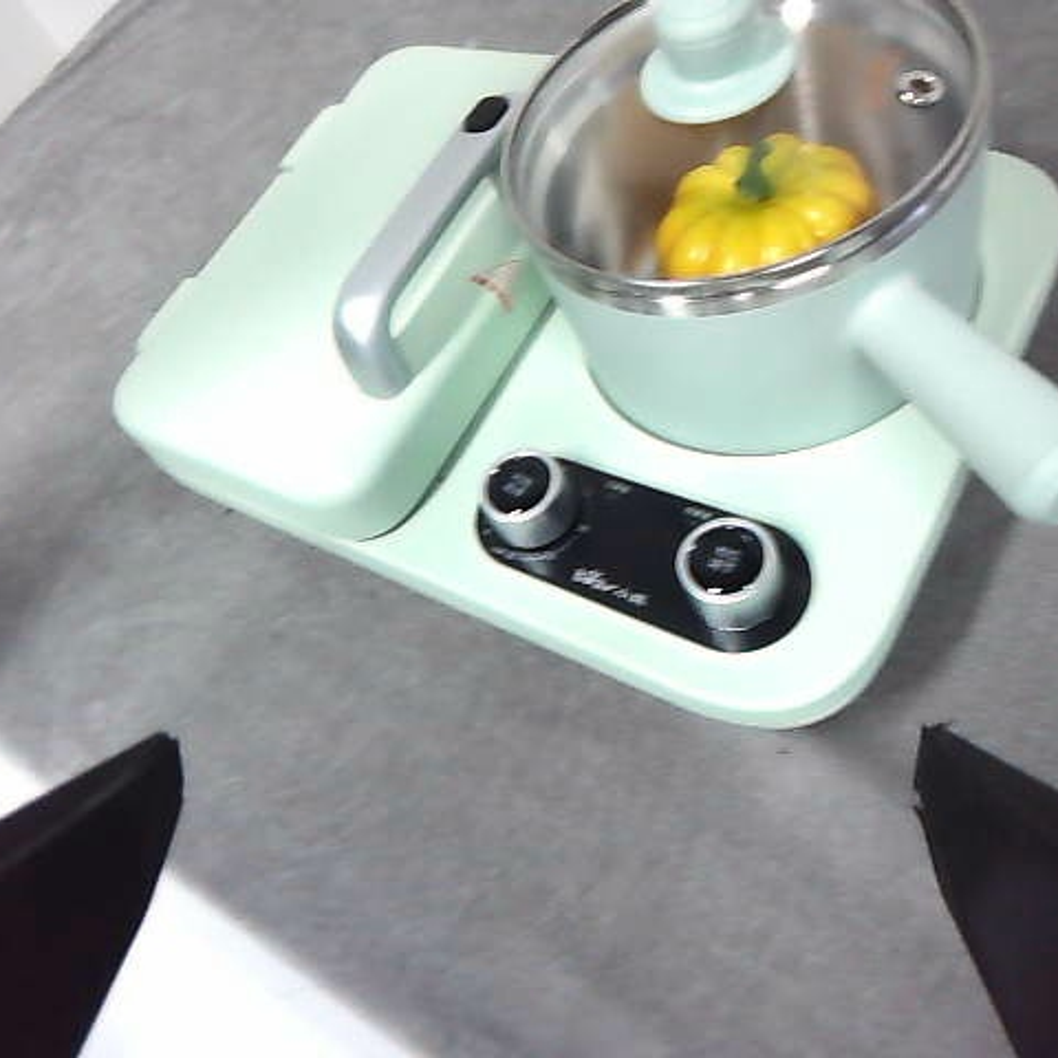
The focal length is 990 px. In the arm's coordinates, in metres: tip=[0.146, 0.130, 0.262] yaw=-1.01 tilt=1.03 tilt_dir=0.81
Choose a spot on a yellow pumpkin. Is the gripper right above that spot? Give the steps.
Yellow pumpkin: pixel (765, 208)
Spot straight below the gripper: (842, 1049)
Error right in the picture ≈ 0.031 m (as if seen from straight overhead; perspective puts the point's pixel left of the landing spot)
Error up in the picture ≈ 0.250 m
Picture right, in the arm's axes = (cos(yaw), sin(yaw)) = (cos(-1.01), sin(-1.01)) = (0.532, -0.847)
Picture up, in the arm's axes = (-sin(yaw), cos(yaw)) = (0.847, 0.532)
Move = error right * picture right + error up * picture up = 0.031 * (0.532, -0.847) + 0.250 * (0.847, 0.532) = (0.228, 0.107) m
New position = tip + move = (0.146, 0.130) + (0.228, 0.107) = (0.374, 0.237) m
Length of the move = sqrt(0.228^2 + 0.107^2) = 0.252 m
Lined up (within 0.02 m)? 0.252 >= 0.02, so no
